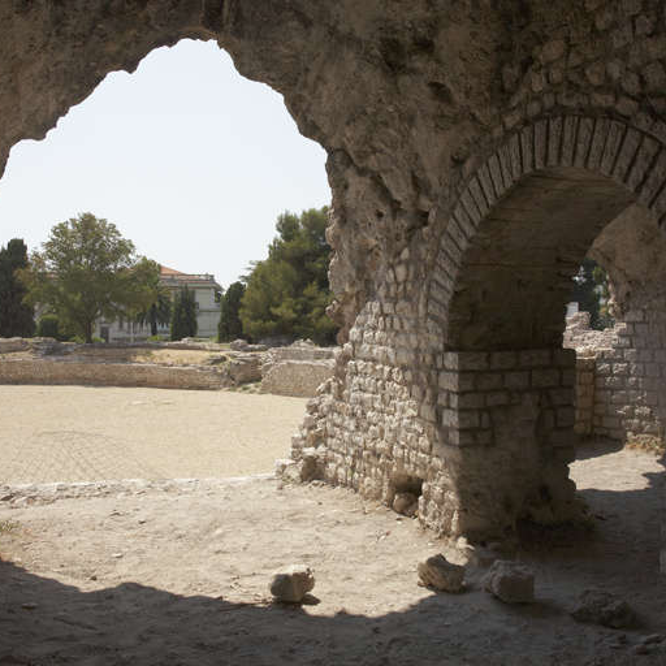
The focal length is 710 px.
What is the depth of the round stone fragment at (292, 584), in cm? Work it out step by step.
Edge pixels: (268, 584), (315, 584)
Actual span: about 33.1 cm
Span in pixels = 315 - 268 = 47 px
Depth = focal length * actual span / span in pixels = 710 * 33.1 / 47 = 500.0 cm
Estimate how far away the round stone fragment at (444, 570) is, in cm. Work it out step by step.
Edge pixels: (416, 573), (465, 573)
Actual span: about 36.3 cm
Span in pixels = 465 - 416 = 49 px
Depth = focal length * actual span / span in pixels = 710 * 36.3 / 49 = 526.0 cm
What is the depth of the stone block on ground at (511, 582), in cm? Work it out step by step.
Edge pixels: (482, 582), (535, 582)
Actual span: about 36.6 cm
Span in pixels = 535 - 482 = 53 px
Depth = focal length * actual span / span in pixels = 710 * 36.6 / 53 = 490.3 cm
